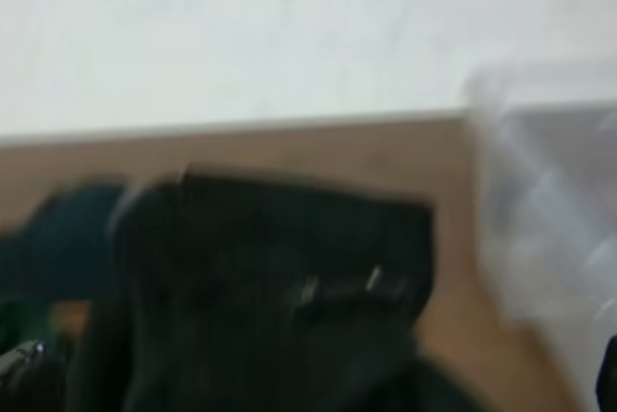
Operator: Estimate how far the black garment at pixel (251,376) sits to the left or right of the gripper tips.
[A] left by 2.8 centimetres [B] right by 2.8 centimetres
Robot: A
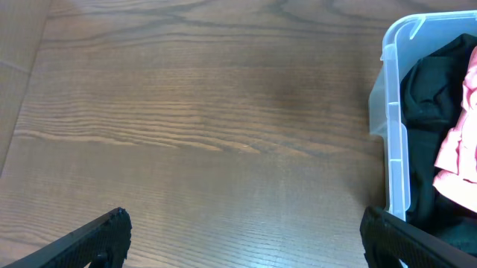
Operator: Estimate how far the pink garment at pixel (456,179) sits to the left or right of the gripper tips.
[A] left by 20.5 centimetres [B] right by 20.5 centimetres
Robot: B
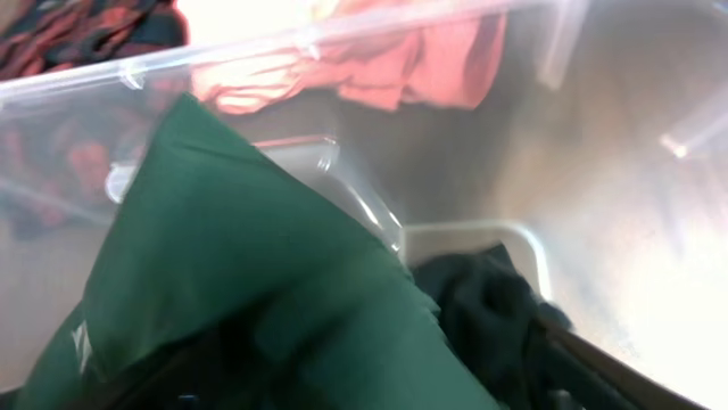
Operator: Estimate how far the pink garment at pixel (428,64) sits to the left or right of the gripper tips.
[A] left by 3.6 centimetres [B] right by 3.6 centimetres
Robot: B
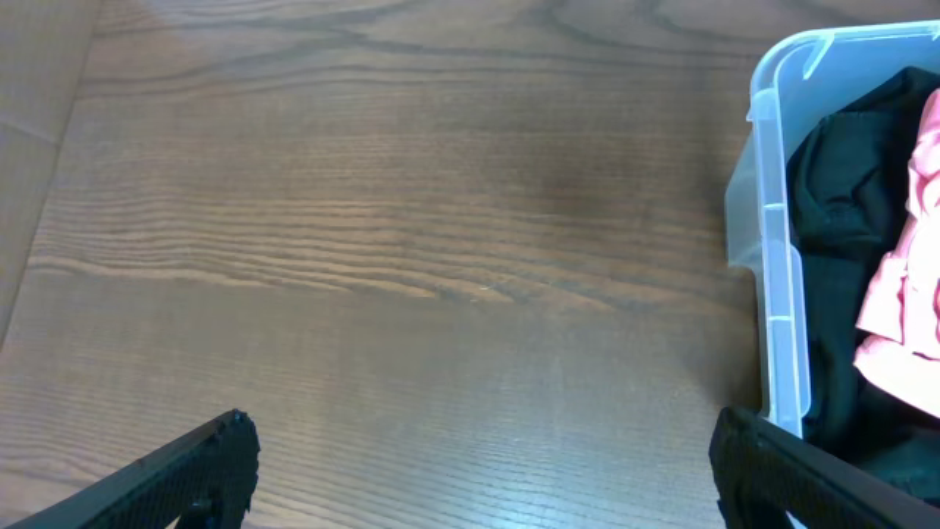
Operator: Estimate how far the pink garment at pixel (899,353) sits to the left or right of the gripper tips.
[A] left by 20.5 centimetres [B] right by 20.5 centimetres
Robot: B
